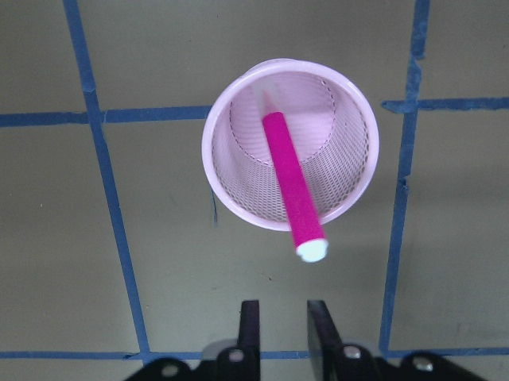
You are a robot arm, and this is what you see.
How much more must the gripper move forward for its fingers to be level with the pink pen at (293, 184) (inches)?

Roughly 2.0 inches ahead of the tips.

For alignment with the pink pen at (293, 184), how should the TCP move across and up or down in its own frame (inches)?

About 0.3 inches to the right and 2.2 inches up.

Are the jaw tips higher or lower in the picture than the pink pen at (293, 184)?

In the picture, the jaw tips appear lower than the pink pen at (293, 184).

